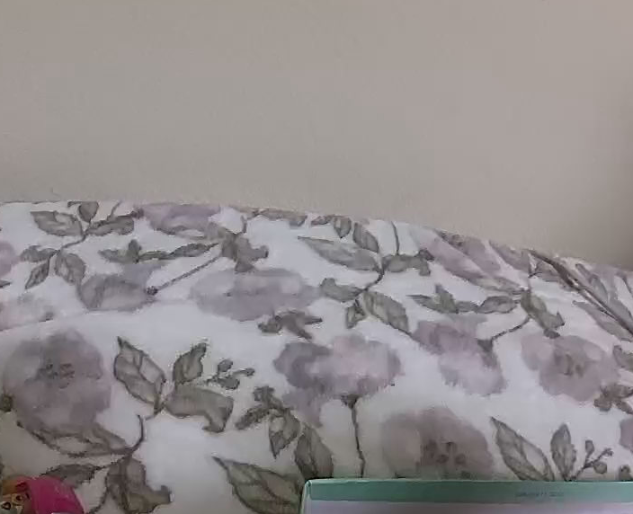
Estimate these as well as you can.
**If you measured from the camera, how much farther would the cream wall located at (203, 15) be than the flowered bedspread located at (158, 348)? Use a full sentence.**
From the camera, the cream wall located at (203, 15) is more distant than the flowered bedspread located at (158, 348) by 6.8 cm.

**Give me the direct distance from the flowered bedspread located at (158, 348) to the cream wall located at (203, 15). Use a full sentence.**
As the crow flies, the flowered bedspread located at (158, 348) to the cream wall located at (203, 15) is 23.8 cm.

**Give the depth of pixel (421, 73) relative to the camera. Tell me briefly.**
The depth at pixel (421, 73) is 38.7 cm.

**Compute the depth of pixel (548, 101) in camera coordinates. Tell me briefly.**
Pixel (548, 101) appears at a camera distance of 39.2 cm.

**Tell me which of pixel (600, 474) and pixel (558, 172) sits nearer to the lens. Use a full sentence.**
In the depth comparison of pixel (600, 474) and pixel (558, 172), the closer one is pixel (600, 474).

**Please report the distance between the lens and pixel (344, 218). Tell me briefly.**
The range from the camera to pixel (344, 218) is 42.4 cm.

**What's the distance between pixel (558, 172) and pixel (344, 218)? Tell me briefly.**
The estimated distance from pixel (344, 218) to pixel (558, 172) is 18.1 cm.

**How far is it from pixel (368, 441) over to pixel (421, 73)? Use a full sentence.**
Measured point to point, pixel (368, 441) and pixel (421, 73) are 26.4 cm apart.

